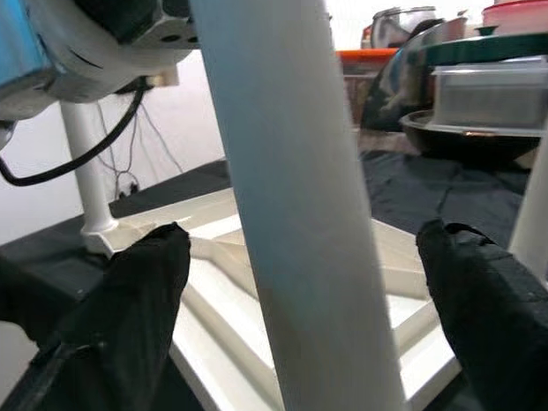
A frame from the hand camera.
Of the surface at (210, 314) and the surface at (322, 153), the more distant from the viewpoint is the surface at (210, 314).
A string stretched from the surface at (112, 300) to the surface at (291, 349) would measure 48 mm.
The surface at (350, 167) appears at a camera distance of 90 mm.
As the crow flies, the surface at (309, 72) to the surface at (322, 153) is 19 mm.
